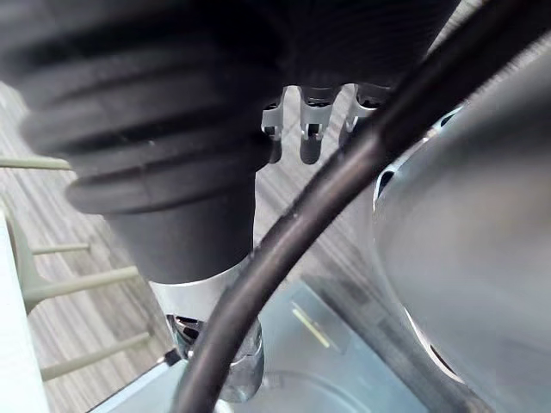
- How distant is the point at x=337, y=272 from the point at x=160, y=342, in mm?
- 659 mm
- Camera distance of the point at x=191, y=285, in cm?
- 6.4 cm
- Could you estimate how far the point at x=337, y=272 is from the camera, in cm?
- 61.2 cm
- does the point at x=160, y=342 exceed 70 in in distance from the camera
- no
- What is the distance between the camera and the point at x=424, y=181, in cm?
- 13.0 cm
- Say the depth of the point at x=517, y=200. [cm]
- 8.8 cm
